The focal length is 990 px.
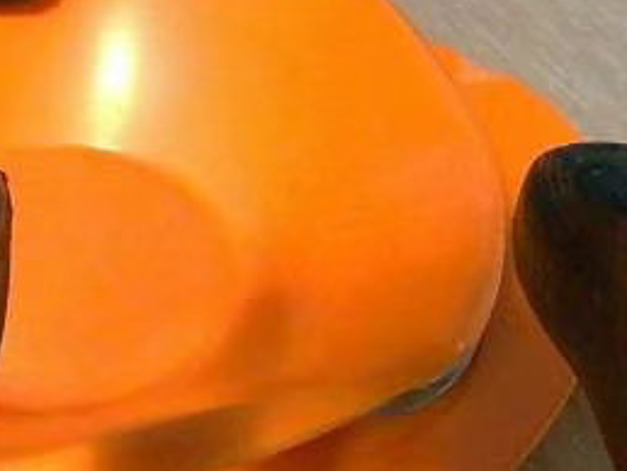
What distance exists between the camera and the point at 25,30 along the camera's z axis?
0.28 meters

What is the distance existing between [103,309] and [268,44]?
0.292ft

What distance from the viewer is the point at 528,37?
1.230 ft

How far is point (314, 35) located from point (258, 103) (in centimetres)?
2.5

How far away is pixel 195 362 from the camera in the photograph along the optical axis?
235 millimetres

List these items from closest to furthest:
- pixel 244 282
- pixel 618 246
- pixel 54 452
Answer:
pixel 618 246, pixel 54 452, pixel 244 282

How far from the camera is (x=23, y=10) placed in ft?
0.90

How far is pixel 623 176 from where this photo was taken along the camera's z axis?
3.57 inches

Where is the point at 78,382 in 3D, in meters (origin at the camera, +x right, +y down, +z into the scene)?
(-0.055, 0.034, 0.229)

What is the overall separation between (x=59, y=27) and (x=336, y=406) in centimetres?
16.4

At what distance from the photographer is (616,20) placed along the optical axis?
15.46 inches

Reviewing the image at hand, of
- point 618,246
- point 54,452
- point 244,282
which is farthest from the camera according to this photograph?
point 244,282

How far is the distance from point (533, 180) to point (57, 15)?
21.0cm

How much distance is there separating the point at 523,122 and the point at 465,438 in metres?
0.11

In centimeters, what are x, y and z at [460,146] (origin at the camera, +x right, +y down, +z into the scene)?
(3.4, -2.1, 23.0)

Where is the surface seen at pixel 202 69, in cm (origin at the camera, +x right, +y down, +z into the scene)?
(-3.2, -4.9, 28.0)

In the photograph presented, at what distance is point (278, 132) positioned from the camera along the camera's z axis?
0.887ft

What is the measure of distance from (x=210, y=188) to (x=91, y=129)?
4.1 centimetres

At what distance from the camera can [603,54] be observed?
374 mm

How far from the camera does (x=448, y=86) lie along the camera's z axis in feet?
0.80

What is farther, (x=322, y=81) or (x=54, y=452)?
(x=322, y=81)

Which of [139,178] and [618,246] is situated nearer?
[618,246]
